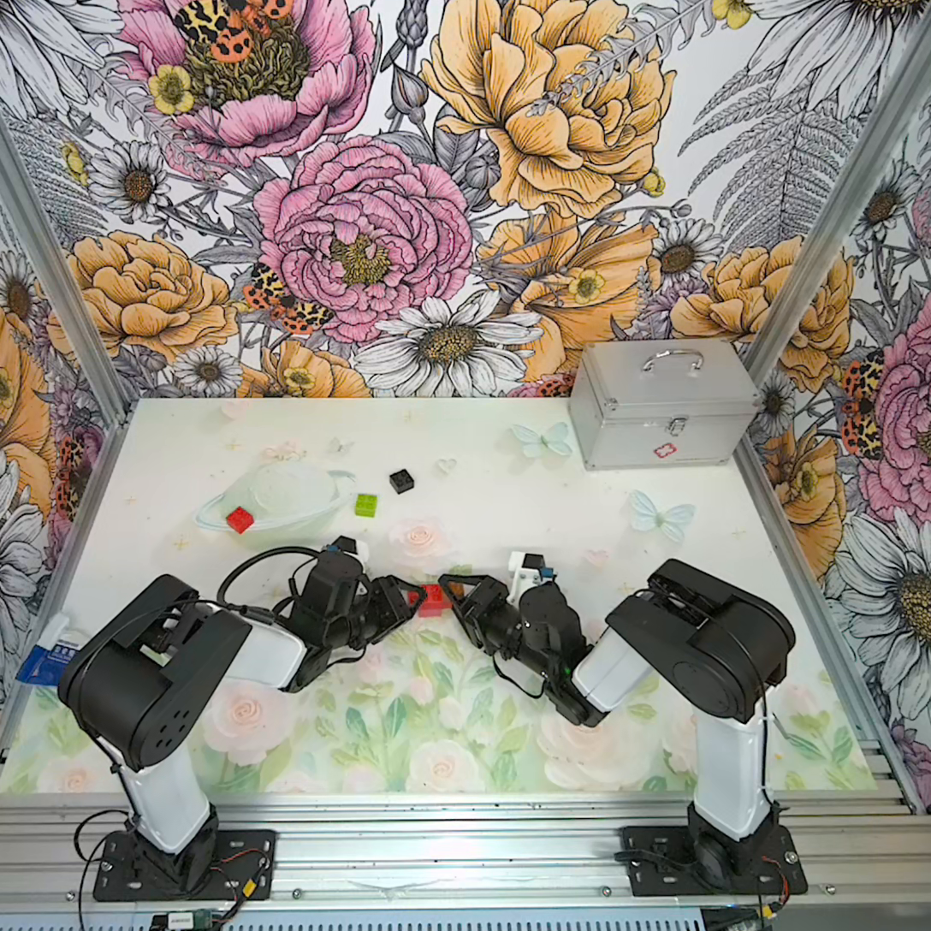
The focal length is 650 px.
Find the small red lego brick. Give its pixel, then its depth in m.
(240, 518), 1.066 m
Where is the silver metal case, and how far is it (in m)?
(661, 403), 1.053 m
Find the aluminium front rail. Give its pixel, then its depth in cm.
(335, 852), 113.8 cm
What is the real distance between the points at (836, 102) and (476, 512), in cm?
75.8
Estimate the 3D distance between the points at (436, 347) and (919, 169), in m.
0.715
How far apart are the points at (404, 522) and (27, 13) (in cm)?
83.6
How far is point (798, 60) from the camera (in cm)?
82.8
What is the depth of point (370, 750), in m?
0.841
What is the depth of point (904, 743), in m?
0.875
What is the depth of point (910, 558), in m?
0.860
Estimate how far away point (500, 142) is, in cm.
90.4
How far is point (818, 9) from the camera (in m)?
0.790
